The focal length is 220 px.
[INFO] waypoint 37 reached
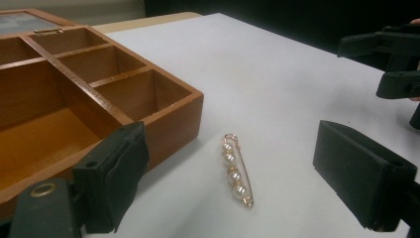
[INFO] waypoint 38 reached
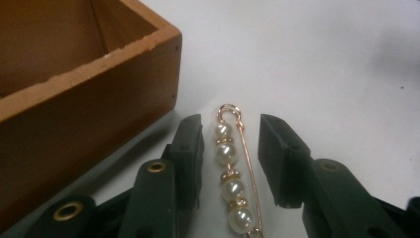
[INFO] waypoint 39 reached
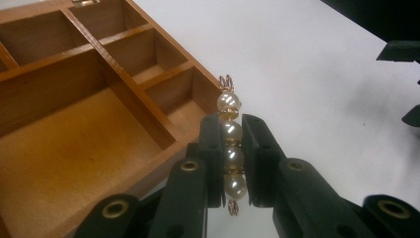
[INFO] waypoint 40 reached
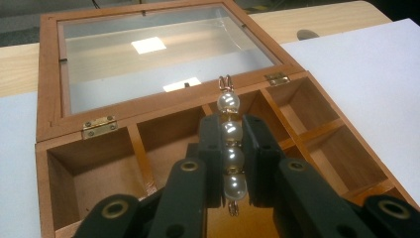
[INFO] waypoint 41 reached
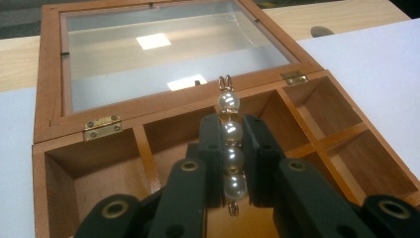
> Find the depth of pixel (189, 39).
11.6 in
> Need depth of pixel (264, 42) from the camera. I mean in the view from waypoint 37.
17.6 in
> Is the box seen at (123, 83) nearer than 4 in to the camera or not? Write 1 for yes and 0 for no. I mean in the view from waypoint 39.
0
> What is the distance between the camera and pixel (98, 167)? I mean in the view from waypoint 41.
7.2 in
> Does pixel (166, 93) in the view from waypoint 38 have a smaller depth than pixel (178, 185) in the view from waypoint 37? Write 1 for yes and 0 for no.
1
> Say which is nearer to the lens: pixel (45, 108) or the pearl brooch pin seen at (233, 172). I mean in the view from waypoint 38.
pixel (45, 108)
